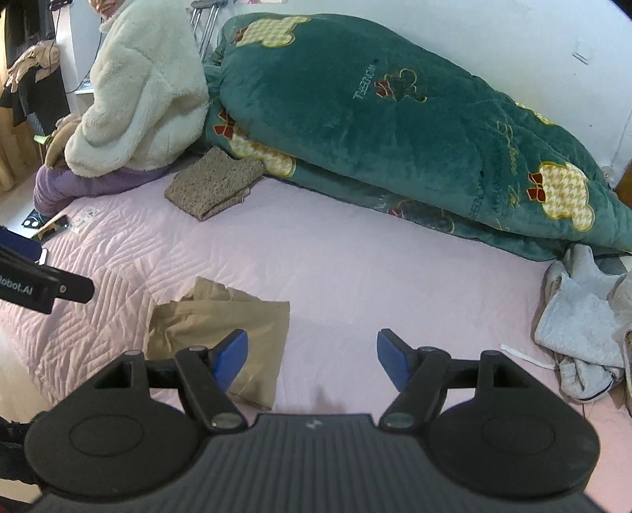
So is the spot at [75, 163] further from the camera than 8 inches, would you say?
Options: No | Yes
Yes
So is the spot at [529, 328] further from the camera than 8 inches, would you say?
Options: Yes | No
Yes
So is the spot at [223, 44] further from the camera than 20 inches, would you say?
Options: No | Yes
Yes
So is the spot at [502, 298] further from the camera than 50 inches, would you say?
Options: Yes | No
No
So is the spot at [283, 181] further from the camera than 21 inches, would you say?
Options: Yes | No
Yes
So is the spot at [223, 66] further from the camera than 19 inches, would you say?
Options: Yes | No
Yes
